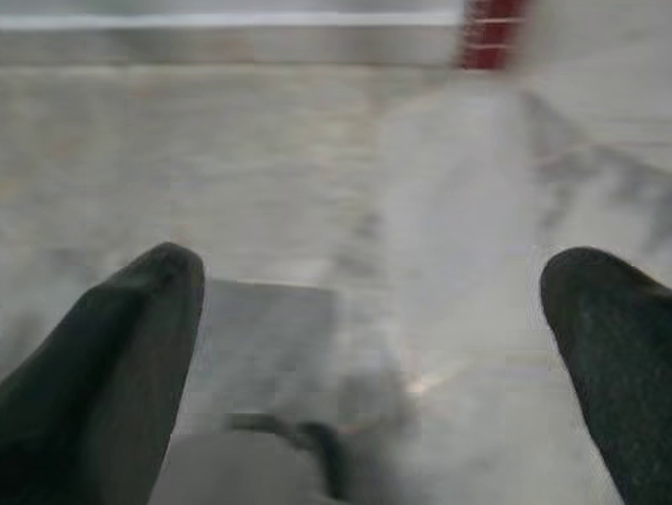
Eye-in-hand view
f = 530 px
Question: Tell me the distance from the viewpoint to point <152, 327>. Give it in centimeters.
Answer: About 7.4 cm

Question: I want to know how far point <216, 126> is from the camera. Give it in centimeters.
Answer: About 76.7 cm

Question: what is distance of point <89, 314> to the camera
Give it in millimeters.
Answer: About 70 mm

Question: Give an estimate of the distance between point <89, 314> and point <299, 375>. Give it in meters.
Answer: About 0.584 m

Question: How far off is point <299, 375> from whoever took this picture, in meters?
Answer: About 0.637 m

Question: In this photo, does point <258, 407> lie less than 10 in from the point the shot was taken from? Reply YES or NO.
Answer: NO

